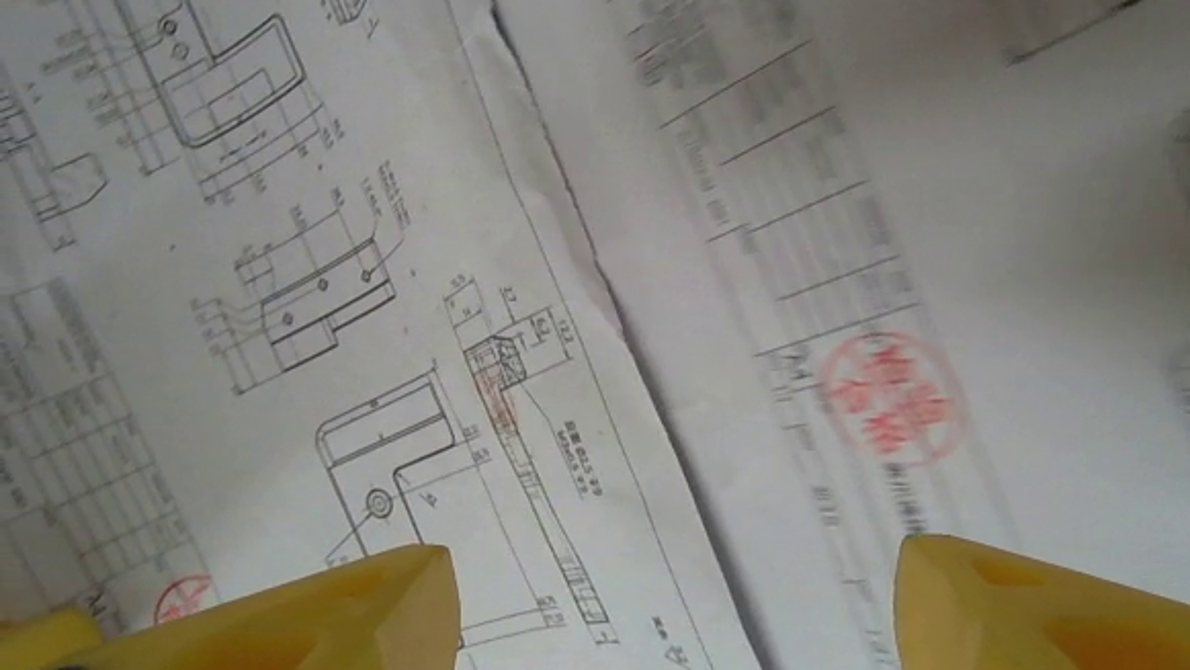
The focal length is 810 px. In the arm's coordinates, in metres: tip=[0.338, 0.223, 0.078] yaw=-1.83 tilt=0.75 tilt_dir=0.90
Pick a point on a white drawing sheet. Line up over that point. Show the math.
White drawing sheet: at (922, 76)
Going straight down, the gripper lands at: (907, 428)
Gap right in the picture ≈ 0.001 m
Gap up in the picture ≈ 0.059 m
Picture right, in the arm's axes = (cos(yaw), sin(yaw)) = (cos(-1.83), sin(-1.83)) = (-0.256, -0.967)
Picture up, in the arm's axes = (-sin(yaw), cos(yaw)) = (0.967, -0.256)
Move = gap right × picture right + gap up × picture up = 0.001 × (-0.256, -0.967) + 0.059 × (0.967, -0.256) = (0.057, -0.016) m
New position = tip + move = (0.338, 0.223) + (0.057, -0.016) = (0.395, 0.207) m
Distance to move = √(0.057² + (-0.016)²) = 0.059 m
Lined up before moving (within 0.02 m)? 0.059 ≥ 0.02, so no
